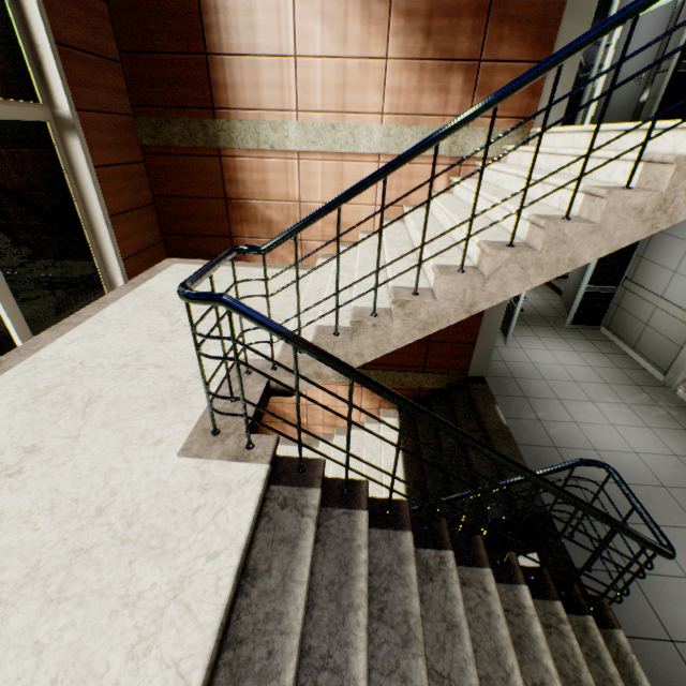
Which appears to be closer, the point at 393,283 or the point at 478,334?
the point at 393,283

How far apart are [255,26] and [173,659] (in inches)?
203

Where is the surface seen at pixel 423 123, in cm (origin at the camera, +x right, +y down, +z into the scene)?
(95, -256, 401)

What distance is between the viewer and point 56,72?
123 inches

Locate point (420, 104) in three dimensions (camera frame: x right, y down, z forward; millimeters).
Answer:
(889, -2727, 3922)

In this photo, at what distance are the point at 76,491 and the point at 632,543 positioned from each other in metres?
4.70

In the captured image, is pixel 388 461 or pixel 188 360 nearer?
pixel 188 360

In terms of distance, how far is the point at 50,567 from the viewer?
1460 millimetres

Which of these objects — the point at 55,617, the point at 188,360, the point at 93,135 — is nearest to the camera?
the point at 55,617

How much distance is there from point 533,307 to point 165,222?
7885 mm

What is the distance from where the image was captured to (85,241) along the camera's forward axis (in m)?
3.77

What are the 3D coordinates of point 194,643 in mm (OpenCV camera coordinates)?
(-544, 1101, 1256)

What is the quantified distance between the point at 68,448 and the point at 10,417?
1.92 ft

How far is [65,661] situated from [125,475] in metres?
0.80

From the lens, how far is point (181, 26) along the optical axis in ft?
12.2

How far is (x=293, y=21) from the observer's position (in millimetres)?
3631

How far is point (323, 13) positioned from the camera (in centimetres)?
358

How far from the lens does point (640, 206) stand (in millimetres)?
1888

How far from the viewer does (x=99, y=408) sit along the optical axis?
229 centimetres

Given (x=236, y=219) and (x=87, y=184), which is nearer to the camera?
(x=87, y=184)

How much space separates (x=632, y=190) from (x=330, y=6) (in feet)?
11.7

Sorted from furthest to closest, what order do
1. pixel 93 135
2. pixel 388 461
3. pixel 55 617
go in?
1. pixel 388 461
2. pixel 93 135
3. pixel 55 617

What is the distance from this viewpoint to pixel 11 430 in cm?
211
